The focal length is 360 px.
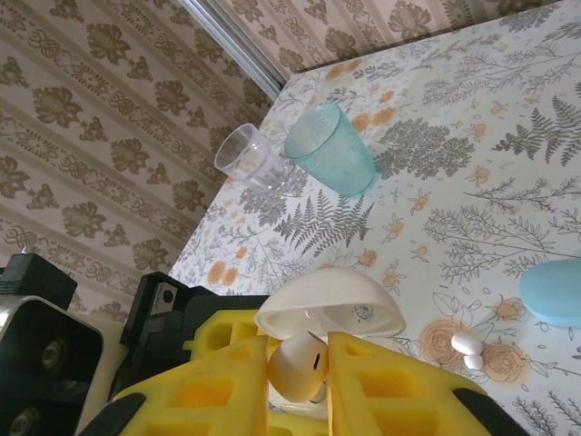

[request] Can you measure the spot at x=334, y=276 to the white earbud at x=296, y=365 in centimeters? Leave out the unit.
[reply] 3.0
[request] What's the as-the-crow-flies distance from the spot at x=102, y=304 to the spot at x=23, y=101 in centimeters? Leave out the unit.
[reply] 37.2
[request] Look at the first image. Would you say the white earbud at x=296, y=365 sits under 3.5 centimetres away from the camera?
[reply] no
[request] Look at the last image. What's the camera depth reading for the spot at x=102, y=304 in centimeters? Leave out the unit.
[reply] 66.5
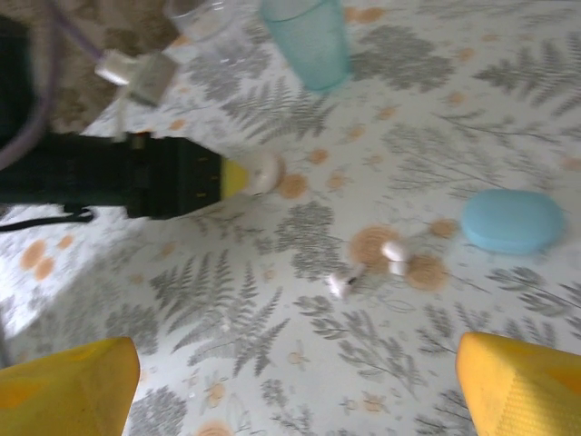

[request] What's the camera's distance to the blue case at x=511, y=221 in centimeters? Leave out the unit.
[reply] 23.0
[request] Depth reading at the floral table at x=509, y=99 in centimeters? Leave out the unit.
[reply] 30.4
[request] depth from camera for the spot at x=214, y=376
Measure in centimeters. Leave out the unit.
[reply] 28.3
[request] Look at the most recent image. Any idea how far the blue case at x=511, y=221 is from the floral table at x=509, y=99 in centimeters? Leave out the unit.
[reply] 13.5
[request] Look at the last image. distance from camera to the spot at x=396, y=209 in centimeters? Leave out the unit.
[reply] 29.4
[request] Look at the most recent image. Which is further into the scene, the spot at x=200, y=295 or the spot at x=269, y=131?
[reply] spot at x=269, y=131
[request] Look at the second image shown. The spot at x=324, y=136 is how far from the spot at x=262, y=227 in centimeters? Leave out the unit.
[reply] 11.3
